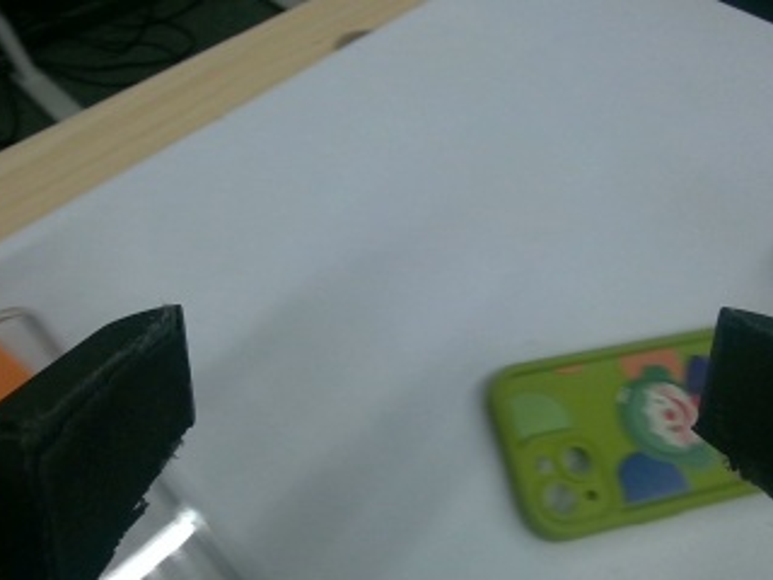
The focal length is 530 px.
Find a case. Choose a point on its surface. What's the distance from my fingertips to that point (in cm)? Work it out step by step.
Where the fingertips would meet: pixel (443, 324), depth ≈ 11.4 cm
Case: pixel (624, 428), depth ≈ 22.9 cm
Ahead = object depth - fingertip depth = 22.9 - 11.4 = 11.5 cm
Right of the fingertips ≈ 8.9 cm
Down from the fingertips ≈ 5.3 cm
Straight-line distance = √(ahead² + right² + down²) = √(11.5² + 8.9² + 5.3²) = 15.5 cm
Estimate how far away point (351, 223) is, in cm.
29.9
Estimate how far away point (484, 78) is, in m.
0.373
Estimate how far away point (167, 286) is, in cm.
27.2
